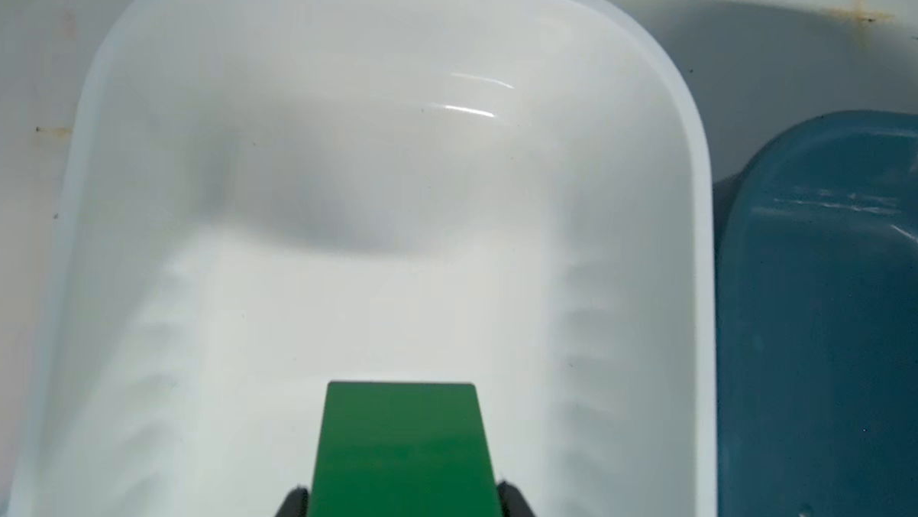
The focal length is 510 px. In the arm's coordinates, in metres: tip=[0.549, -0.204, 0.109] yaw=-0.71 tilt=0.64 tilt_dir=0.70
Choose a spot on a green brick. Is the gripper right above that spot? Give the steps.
Green brick: pixel (399, 450)
Going straight down, the gripper lands at: (394, 508)
Offset right in the picture ≈ 0.000 m
Offset up in the picture ≈ 0.011 m
Picture right, in the arm's axes = (cos(yaw), sin(yaw)) = (cos(-0.71), sin(-0.71)) = (0.758, -0.652)
Picture up, in the arm's axes = (-sin(yaw), cos(yaw)) = (0.652, 0.758)
Move = offset right × picture right + offset up × picture up = 0.000 × (0.758, -0.652) + 0.011 × (0.652, 0.758) = (0.007, 0.008) m
Target = tip + move = (0.549, -0.204) + (0.007, 0.008) = (0.556, -0.196) m
Distance to move = √(0.007² + 0.008²) = 0.011 m
Lined up (within 0.02 m)? 0.011 < 0.02, so yes
